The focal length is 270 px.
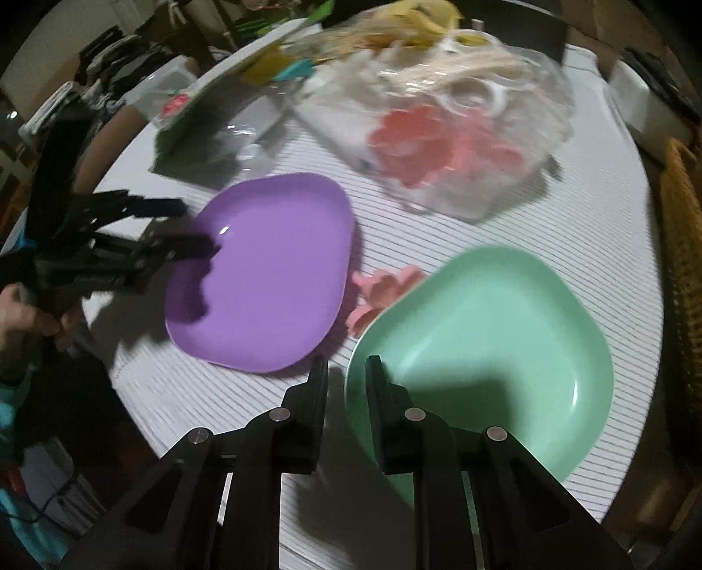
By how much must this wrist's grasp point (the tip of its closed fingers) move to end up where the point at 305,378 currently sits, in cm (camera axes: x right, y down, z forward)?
(-2.3, 1.1, 1.2)

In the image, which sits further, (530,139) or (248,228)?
(248,228)

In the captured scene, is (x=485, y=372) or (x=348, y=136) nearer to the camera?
(x=485, y=372)

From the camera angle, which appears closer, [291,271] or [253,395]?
[253,395]

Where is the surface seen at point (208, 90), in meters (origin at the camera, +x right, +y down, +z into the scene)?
(-0.110, -0.161, 0.152)

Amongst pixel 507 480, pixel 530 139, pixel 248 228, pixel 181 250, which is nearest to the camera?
pixel 507 480

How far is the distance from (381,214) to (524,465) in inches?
6.21

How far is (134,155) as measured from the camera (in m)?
0.341

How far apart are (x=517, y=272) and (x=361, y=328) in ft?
0.305

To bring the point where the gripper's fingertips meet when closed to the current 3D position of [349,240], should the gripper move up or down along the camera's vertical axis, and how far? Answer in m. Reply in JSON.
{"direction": "up", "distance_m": 0.066}

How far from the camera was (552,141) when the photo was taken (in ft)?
0.362

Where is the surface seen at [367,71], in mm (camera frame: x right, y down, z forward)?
(16, -153, 143)

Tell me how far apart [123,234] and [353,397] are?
12.98 inches

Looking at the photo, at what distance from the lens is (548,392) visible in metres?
0.105

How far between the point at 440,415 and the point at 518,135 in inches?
6.49

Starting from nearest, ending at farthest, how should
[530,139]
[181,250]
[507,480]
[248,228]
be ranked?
[507,480] < [530,139] < [181,250] < [248,228]

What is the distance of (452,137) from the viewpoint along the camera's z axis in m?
0.118

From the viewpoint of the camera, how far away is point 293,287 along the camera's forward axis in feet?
0.540

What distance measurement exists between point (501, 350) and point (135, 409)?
0.270 m

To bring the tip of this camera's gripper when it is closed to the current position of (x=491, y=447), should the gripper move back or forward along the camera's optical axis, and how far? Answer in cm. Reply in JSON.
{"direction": "back", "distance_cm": 7.2}

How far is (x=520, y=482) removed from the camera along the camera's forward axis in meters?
0.045

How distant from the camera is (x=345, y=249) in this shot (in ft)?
0.527

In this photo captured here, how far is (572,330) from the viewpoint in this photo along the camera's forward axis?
0.358ft

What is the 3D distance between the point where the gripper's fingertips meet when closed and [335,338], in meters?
0.022

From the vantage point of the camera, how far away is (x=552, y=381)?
0.348 ft

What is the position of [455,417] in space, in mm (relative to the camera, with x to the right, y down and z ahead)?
(53, 61, 113)

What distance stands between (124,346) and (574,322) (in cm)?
34.3
